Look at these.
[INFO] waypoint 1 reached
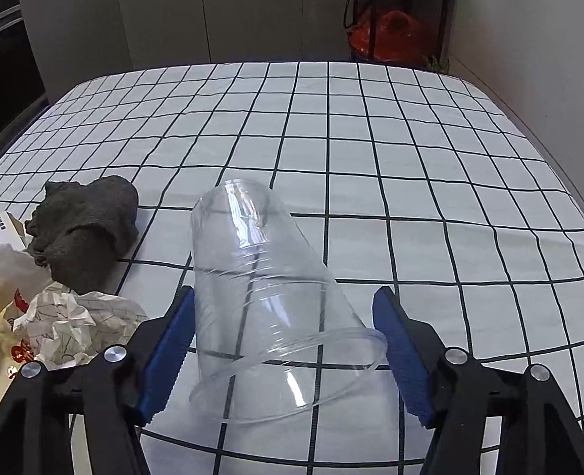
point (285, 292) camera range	3.8 inches.
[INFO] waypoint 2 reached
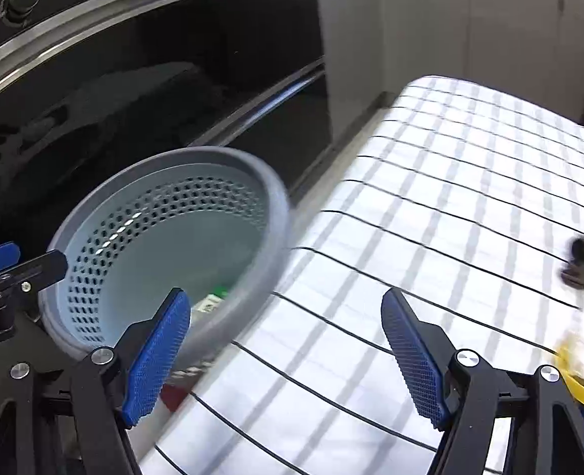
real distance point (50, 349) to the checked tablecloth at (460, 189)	23.3 inches.
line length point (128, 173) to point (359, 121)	38.0 inches.
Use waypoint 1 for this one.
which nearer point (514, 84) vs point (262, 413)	Point (262, 413).
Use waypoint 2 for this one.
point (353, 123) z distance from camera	42.4 inches.
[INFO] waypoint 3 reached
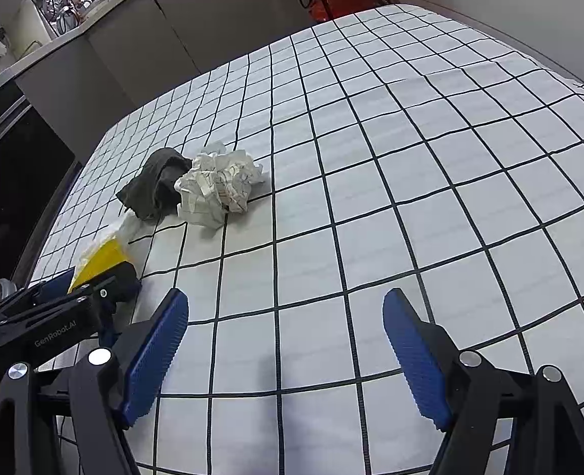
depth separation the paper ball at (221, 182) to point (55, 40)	20.1 inches.
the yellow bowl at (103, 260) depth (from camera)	7.5 inches.
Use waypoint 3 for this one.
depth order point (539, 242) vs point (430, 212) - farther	Point (430, 212).
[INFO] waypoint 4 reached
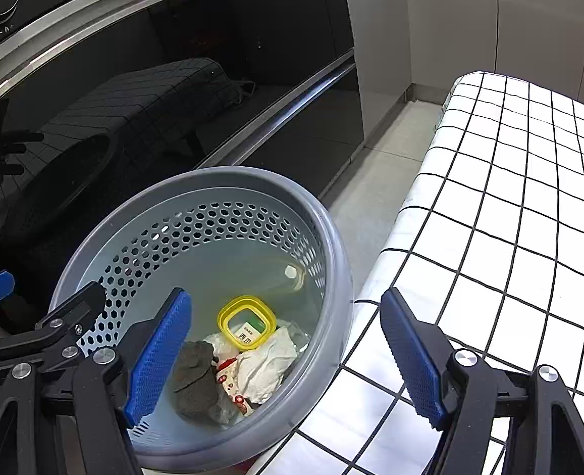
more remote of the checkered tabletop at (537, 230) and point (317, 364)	The checkered tabletop at (537, 230).
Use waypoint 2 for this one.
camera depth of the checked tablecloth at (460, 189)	10.9 inches.
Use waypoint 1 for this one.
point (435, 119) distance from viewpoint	11.1 inches.
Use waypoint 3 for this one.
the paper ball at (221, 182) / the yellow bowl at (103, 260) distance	4.1 inches.
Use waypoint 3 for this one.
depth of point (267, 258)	7.6 inches.
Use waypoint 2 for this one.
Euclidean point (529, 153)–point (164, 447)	18.9 inches.
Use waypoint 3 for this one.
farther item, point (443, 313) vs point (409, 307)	Point (443, 313).
